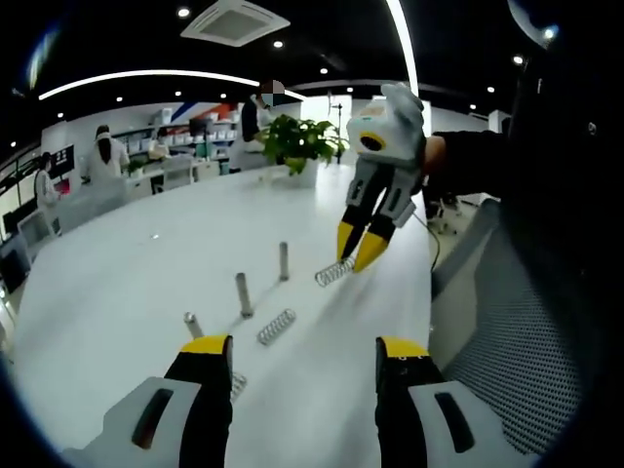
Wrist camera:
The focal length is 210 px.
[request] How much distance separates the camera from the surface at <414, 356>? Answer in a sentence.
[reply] Looking through the camera, the surface at <414, 356> is about 0.079 m away.
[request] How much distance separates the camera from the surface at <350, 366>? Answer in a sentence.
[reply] Looking through the camera, the surface at <350, 366> is about 0.172 m away.
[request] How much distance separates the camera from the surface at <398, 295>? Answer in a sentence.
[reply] Looking through the camera, the surface at <398, 295> is about 0.267 m away.
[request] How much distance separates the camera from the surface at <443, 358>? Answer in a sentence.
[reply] Looking through the camera, the surface at <443, 358> is about 0.176 m away.
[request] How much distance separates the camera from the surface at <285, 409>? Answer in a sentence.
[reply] Looking through the camera, the surface at <285, 409> is about 0.129 m away.
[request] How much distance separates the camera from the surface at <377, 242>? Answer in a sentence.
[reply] Looking through the camera, the surface at <377, 242> is about 0.202 m away.
